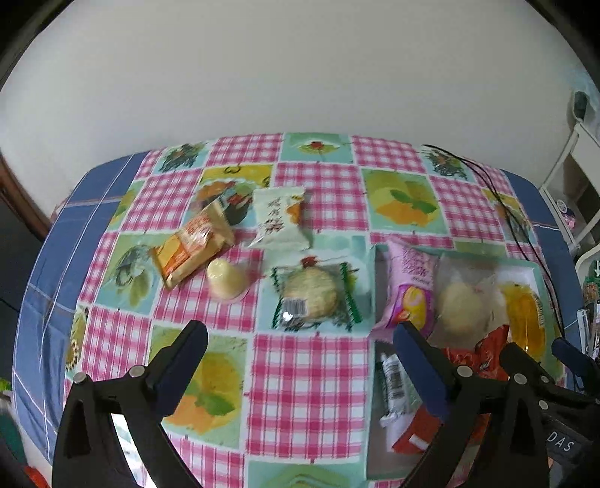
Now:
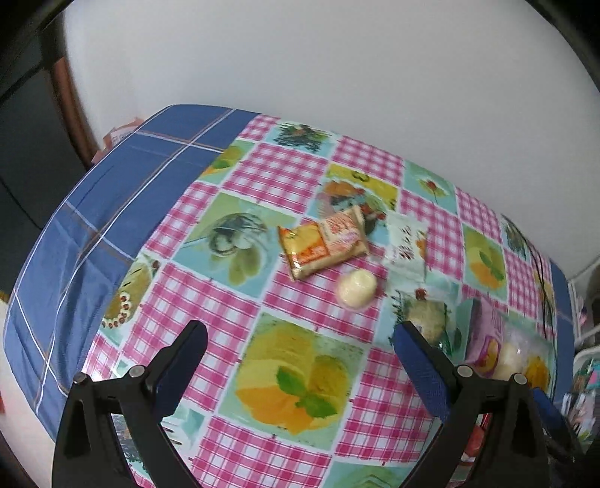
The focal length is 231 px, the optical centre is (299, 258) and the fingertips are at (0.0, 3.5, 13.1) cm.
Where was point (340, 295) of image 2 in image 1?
[213, 290]
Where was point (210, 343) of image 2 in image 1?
[126, 361]
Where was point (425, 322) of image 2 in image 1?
[308, 292]
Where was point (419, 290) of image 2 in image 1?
[306, 259]
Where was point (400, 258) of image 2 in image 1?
[267, 233]
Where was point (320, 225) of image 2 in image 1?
[179, 233]
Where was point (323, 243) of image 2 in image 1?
[183, 248]
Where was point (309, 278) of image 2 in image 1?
[186, 283]
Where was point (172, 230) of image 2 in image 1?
[93, 279]
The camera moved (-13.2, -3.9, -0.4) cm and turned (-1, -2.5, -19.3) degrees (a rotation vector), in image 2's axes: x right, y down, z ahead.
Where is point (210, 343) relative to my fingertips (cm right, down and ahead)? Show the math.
Match in image 1: (126, 361)
Lens distortion: too large to triangulate
Depth ≈ 20.6 cm
Right of the camera ≈ -8.7 cm
Down from the camera ≈ 8.4 cm
Offset = (right, down, depth) − fingertips = (-8.7, 8.4, 20.6) − (0.0, 3.5, 13.1) = (-8.7, 4.9, 7.5) cm
Would the fingertips close on that exact spot? no
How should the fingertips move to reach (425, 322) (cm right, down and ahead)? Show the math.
Match in image 1: (308, 292)
Lens distortion: too large to triangulate
Depth ≈ 21.9 cm
Right of the camera ≈ 13.9 cm
Down from the camera ≈ 7.0 cm
Offset = (right, down, depth) − fingertips = (13.9, 7.0, 21.9) − (0.0, 3.5, 13.1) = (13.9, 3.5, 8.8) cm
Would the fingertips close on that exact spot? no
